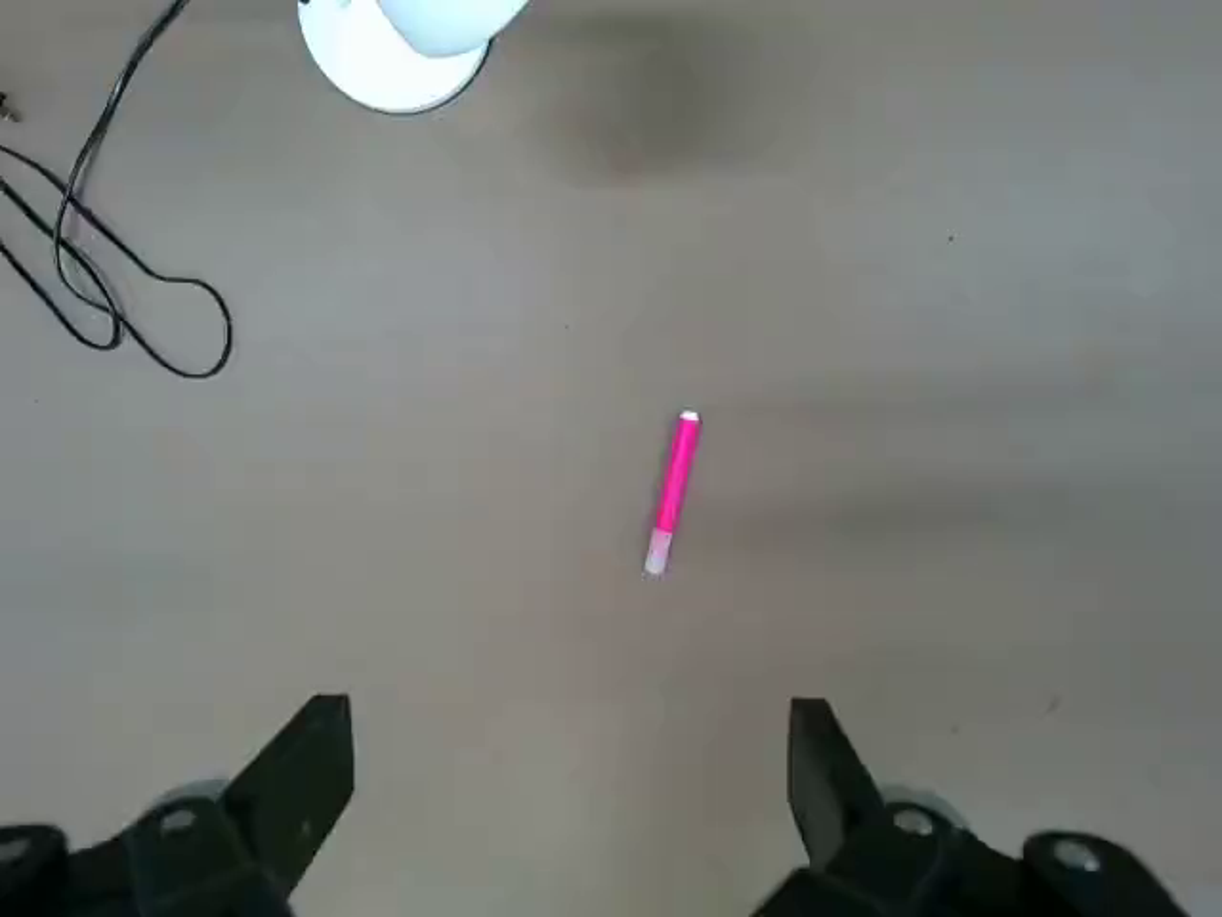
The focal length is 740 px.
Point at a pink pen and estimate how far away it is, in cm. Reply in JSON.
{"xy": [684, 440], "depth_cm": 57.4}
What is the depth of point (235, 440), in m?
0.589
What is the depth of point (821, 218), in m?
0.557
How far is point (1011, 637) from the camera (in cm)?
61.0
